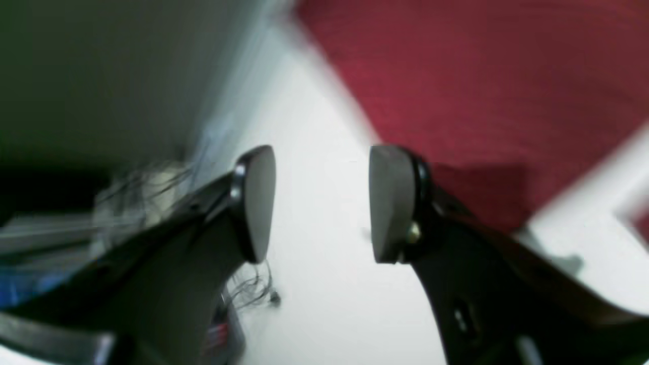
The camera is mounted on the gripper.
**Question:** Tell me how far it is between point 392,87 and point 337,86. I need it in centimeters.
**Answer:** 9.9 cm

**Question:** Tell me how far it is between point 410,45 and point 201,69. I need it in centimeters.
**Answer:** 51.1 cm

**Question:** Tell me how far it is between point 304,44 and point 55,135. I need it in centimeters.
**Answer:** 60.4 cm

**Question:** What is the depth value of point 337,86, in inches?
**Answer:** That's 15.4 in.

